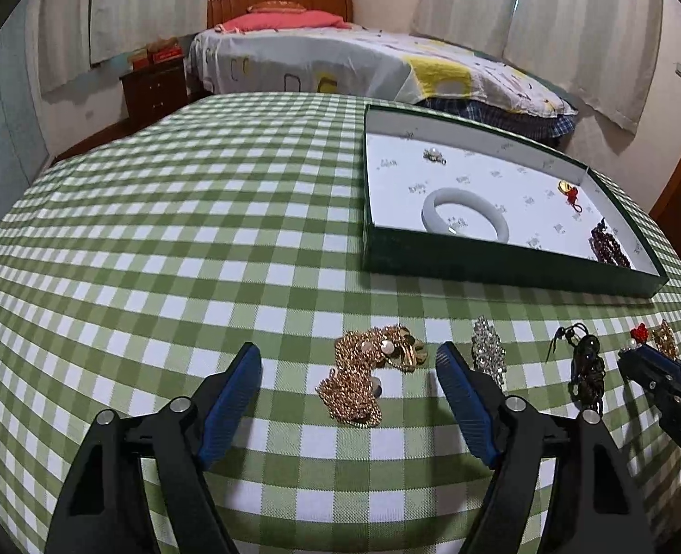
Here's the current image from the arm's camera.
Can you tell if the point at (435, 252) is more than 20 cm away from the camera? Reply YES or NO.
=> NO
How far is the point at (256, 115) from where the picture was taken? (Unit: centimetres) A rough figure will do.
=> 36
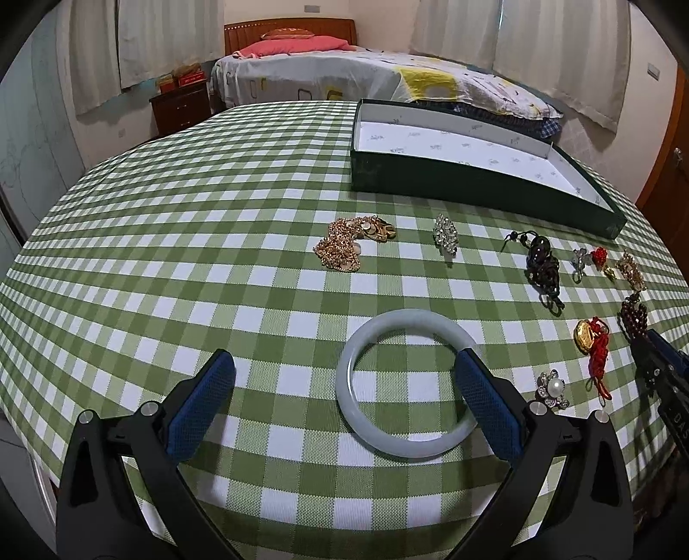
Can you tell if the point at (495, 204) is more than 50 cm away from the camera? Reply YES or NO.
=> NO
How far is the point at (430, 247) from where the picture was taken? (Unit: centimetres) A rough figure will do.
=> 17
